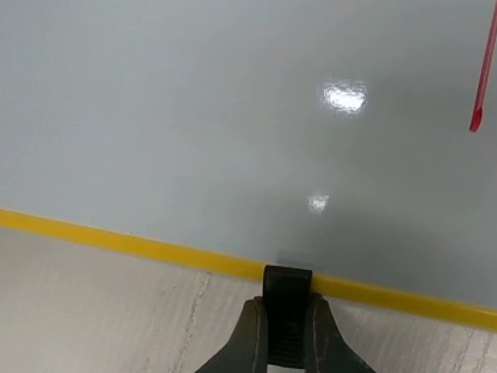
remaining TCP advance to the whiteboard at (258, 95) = 6.5 centimeters
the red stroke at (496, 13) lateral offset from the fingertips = right: 6.0 centimeters
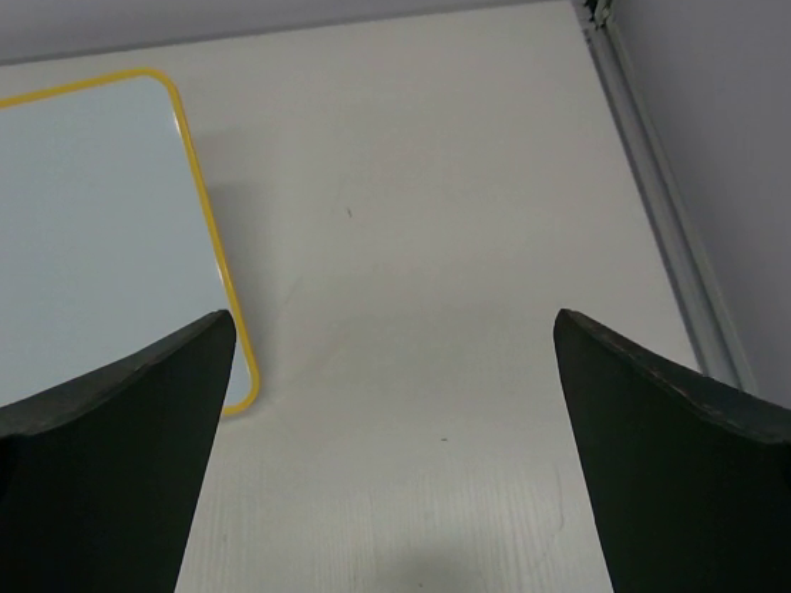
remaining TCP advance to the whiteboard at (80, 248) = 19.0 centimeters
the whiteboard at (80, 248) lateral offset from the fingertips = left: 23.8 centimeters
